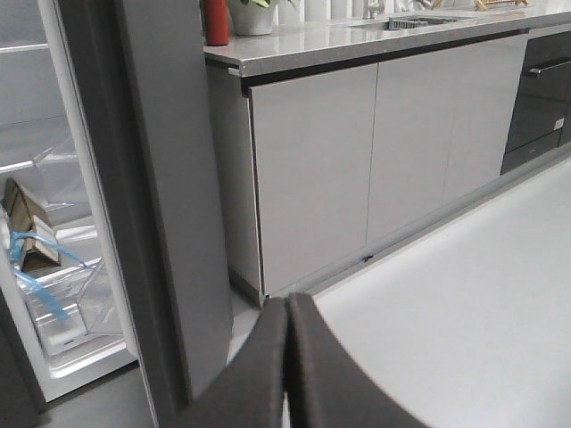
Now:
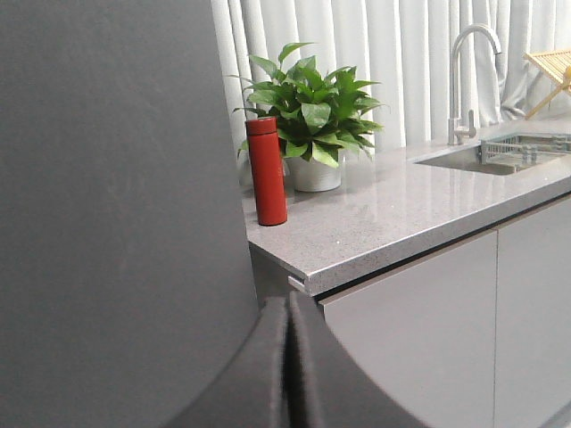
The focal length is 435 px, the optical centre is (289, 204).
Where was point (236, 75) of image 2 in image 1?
out of view
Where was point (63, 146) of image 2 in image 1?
out of view
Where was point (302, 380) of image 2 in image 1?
on the gripper
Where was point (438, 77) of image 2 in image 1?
out of view
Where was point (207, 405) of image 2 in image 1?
on the gripper
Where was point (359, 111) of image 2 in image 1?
out of view
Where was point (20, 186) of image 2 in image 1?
out of view
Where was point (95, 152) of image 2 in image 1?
out of view
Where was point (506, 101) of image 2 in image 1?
out of view
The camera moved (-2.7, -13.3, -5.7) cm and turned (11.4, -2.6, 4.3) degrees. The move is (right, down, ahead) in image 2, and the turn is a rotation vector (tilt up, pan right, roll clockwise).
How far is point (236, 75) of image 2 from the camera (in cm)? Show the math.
Same point in image 1: out of view, so can't triangulate
Depth ≈ 126.5 cm
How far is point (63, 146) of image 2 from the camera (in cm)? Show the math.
Same point in image 1: out of view, so can't triangulate
Depth ≈ 48.9 cm
